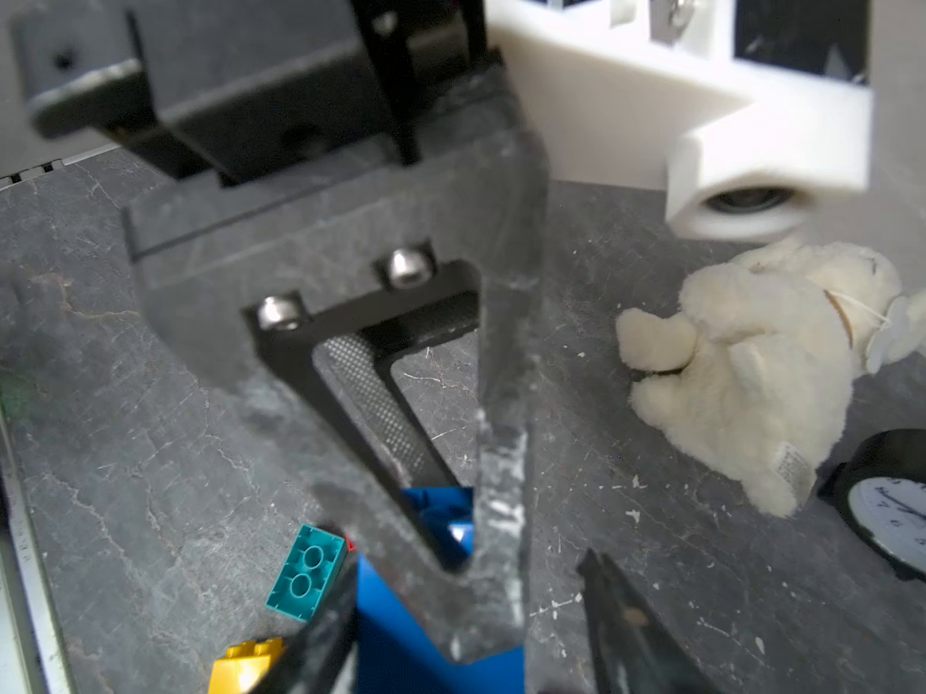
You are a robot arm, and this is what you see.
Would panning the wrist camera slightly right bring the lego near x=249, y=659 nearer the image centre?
no
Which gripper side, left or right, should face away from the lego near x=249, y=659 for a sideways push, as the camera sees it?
right
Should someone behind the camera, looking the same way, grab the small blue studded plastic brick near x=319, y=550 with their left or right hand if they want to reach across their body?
right
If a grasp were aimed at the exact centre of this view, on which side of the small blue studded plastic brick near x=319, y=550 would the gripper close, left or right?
right
